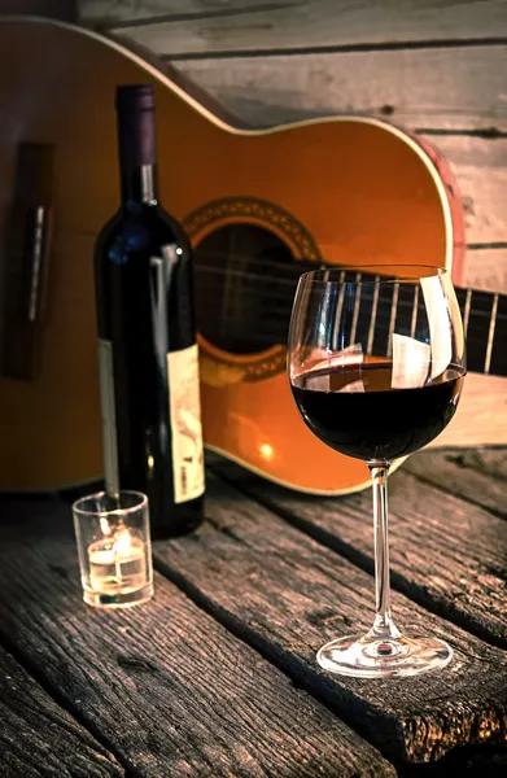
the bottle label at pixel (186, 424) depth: 119 cm
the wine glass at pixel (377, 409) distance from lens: 96 cm
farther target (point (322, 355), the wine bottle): the wine bottle
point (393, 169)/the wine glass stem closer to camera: the wine glass stem
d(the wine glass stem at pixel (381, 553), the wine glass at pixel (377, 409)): 9 cm
